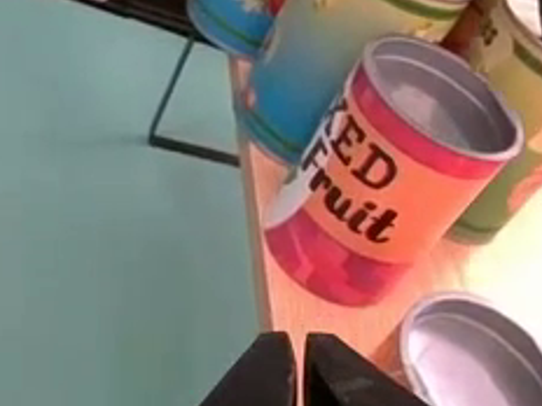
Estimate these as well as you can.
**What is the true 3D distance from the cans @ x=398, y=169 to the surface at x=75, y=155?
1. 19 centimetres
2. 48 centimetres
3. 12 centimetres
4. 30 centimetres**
4

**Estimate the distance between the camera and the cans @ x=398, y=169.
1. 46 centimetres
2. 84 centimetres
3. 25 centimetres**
3

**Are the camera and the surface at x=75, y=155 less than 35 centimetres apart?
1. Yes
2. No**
2

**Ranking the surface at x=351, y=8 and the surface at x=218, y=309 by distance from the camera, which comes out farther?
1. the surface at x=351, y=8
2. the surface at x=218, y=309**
2

